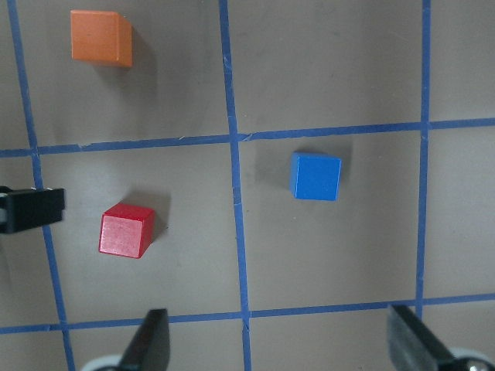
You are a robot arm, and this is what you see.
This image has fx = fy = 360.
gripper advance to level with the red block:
25.0 centimetres
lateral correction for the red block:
left
